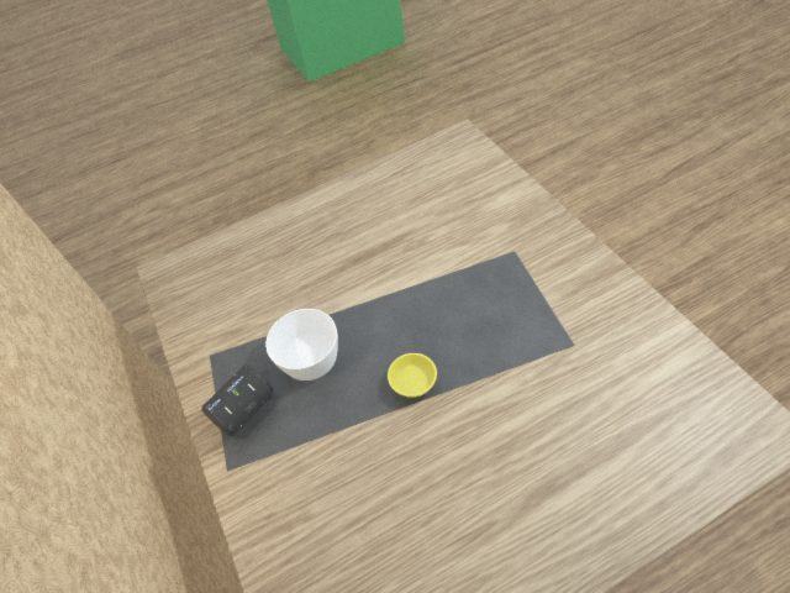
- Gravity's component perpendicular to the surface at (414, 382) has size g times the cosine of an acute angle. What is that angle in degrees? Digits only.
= 0
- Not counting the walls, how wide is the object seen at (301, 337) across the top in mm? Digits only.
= 131
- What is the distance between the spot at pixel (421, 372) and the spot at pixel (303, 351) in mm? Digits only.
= 240
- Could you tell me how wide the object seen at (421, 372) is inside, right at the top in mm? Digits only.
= 82
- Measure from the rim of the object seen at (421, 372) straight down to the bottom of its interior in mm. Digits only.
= 21
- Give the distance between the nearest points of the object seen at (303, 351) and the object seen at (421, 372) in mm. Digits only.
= 106
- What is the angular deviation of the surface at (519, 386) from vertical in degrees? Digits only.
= 90
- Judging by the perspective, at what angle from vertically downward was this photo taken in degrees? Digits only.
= 38
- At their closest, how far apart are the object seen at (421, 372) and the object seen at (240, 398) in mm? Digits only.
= 212
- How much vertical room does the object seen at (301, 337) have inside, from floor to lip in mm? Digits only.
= 63
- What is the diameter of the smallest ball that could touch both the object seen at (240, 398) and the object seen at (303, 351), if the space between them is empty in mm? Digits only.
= 32
